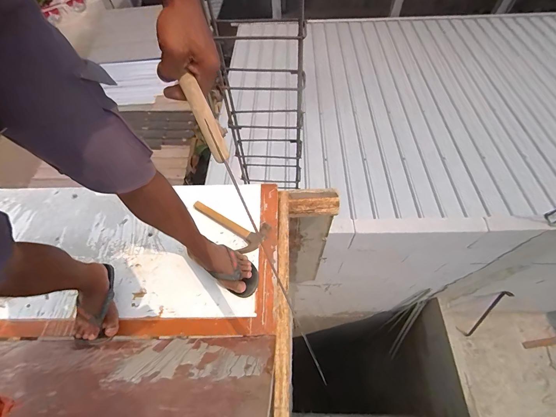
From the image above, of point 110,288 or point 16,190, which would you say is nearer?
point 110,288

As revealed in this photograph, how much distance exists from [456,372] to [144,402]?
7.565 feet

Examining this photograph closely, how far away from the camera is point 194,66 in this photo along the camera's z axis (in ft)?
1.129

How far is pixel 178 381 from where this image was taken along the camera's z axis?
0.517m

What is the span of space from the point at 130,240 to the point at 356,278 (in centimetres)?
153.6

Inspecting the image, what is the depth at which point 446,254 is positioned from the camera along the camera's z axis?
152.3cm

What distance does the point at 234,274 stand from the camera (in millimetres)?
777

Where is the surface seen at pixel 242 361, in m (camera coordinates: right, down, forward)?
(-0.073, 0.316, 0.591)

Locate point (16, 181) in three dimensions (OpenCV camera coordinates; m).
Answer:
(-0.913, -0.093, 1.000)

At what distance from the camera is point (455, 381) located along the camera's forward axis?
6.651 ft

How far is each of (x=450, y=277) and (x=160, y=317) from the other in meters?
1.710

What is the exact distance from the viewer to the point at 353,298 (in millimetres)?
2345

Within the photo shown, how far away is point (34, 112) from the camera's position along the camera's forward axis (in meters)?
0.374

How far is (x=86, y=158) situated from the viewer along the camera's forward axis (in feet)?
1.424

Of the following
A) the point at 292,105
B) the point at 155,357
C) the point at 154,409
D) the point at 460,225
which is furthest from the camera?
the point at 460,225

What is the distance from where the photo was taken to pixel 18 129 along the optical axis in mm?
384

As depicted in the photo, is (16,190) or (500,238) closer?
(16,190)

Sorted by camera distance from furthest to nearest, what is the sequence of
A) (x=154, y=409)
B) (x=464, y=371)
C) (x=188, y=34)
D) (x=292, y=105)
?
(x=464, y=371), (x=292, y=105), (x=154, y=409), (x=188, y=34)

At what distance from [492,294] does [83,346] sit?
2.594m

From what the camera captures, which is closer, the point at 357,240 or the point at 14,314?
the point at 14,314

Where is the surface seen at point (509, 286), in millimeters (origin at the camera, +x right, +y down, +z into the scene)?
(1772, 595, 2193)

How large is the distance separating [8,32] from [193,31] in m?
0.215

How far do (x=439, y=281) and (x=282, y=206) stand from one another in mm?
1474
